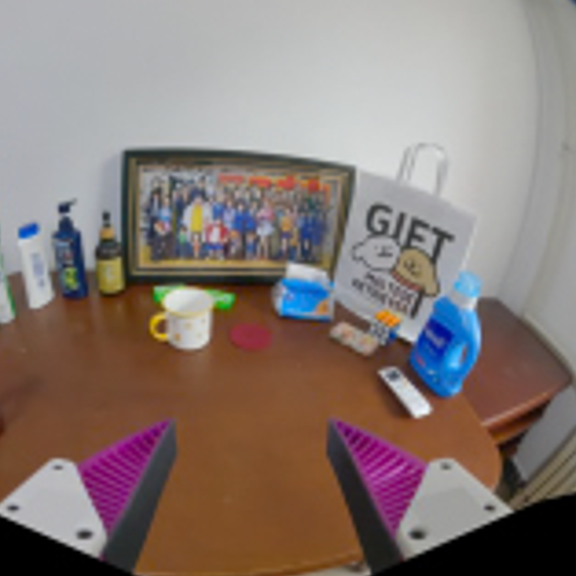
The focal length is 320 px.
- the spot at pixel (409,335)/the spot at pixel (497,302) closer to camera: The spot at pixel (409,335).
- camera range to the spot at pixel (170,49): 59.6 cm.
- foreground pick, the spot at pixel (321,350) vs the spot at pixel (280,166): The spot at pixel (321,350).
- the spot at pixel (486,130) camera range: 93.5 cm.
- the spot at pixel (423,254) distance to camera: 65.9 cm.
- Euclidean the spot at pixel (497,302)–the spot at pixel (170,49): 159.4 cm.
